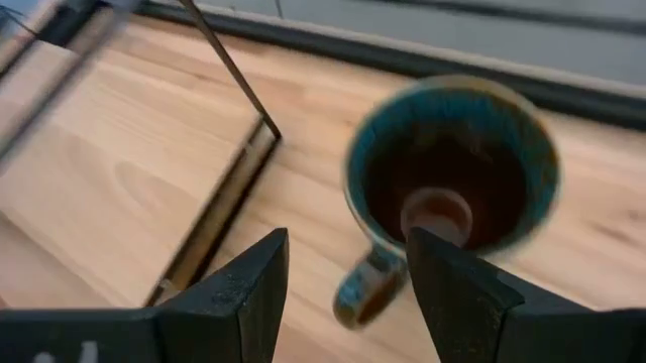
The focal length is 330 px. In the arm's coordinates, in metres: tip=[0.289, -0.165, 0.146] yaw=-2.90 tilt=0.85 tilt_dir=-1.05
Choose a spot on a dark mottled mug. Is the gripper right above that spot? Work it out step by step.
Dark mottled mug: pixel (447, 99)
Going straight down, the gripper lands at: (400, 296)
Offset right in the image ≈ 0.045 m
Offset up in the image ≈ 0.085 m
Image right, in the arm's axes = (cos(yaw), sin(yaw)) = (cos(-2.90), sin(-2.90)) = (-0.971, -0.239)
Image up, in the arm's axes = (-sin(yaw), cos(yaw)) = (0.239, -0.971)
Move = offset right * image right + offset up * image up = 0.045 * (-0.971, -0.239) + 0.085 * (0.239, -0.971) = (-0.023, -0.093) m
Goal = tip + move = (0.289, -0.165) + (-0.023, -0.093) = (0.266, -0.258) m
Length of the move = sqrt((-0.023)^2 + (-0.093)^2) = 0.096 m
Lined up (within 0.02 m)? 0.096 >= 0.02, so no
